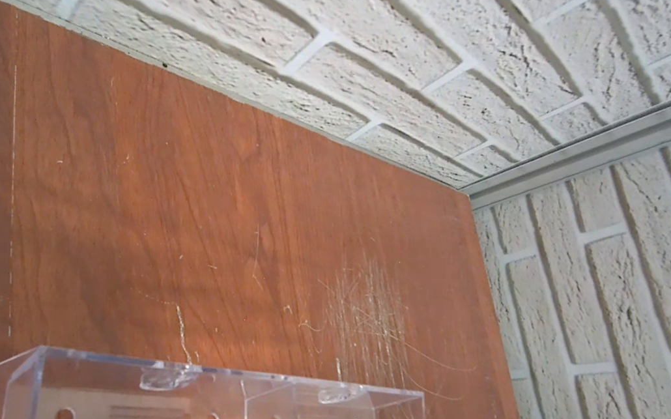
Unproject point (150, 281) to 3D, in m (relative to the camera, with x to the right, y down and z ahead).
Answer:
(-0.111, 0.040, 0.243)

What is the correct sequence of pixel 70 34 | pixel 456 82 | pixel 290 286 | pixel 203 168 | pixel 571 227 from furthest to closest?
pixel 571 227 > pixel 456 82 > pixel 290 286 > pixel 203 168 > pixel 70 34

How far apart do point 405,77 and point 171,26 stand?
0.22 m

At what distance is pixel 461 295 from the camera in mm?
589

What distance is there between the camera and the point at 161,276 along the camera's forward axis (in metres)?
0.25

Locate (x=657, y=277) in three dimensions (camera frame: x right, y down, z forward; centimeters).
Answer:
(36.0, 8.1, 61.2)

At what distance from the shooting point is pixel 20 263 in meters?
0.19

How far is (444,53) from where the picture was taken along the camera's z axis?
423 mm

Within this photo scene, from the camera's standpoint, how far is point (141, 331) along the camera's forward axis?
227mm

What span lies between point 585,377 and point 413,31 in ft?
1.56

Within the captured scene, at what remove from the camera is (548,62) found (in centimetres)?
47.4

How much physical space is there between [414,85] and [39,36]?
0.33m

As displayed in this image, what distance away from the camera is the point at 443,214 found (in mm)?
618

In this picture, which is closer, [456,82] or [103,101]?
[103,101]

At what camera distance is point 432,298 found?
1.735 feet

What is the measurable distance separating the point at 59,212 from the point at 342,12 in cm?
24.2

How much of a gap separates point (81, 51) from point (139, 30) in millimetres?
55

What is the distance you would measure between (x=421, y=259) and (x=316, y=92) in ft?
0.73

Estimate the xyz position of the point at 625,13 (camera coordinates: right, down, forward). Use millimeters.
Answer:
(217, -140, 433)

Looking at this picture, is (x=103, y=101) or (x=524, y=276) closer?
(x=103, y=101)

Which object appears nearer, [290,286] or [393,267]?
[290,286]

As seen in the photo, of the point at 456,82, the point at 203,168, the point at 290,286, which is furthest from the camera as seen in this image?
the point at 456,82

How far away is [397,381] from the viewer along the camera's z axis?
0.42 metres
